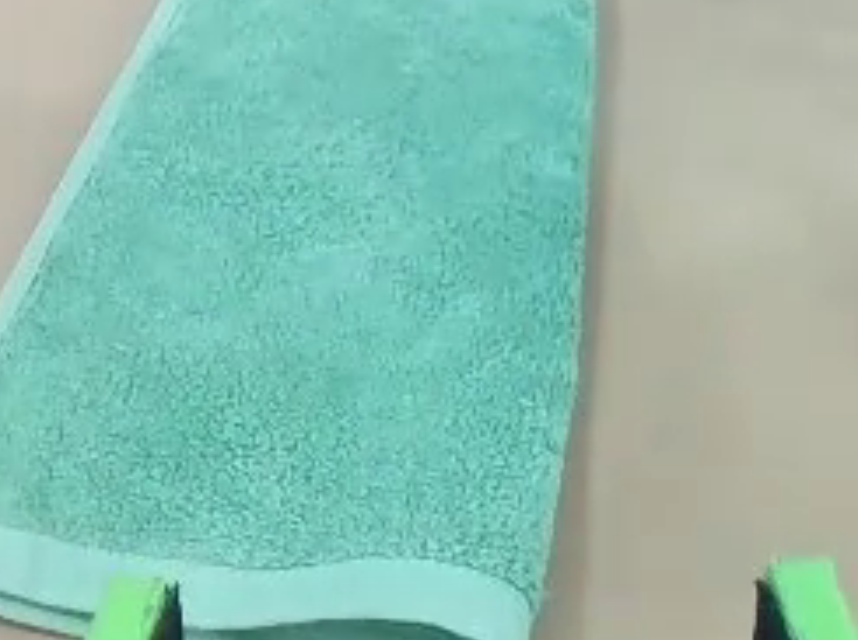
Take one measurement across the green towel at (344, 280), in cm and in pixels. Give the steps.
Actual size ≈ 17.9 cm
Edge pixels: (39, 226), (580, 322)
Size in pixels = √((580 - 39)² + (322 - 226)²) = 549 px
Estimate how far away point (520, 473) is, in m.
0.360
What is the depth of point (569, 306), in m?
0.406
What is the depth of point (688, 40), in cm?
52.1
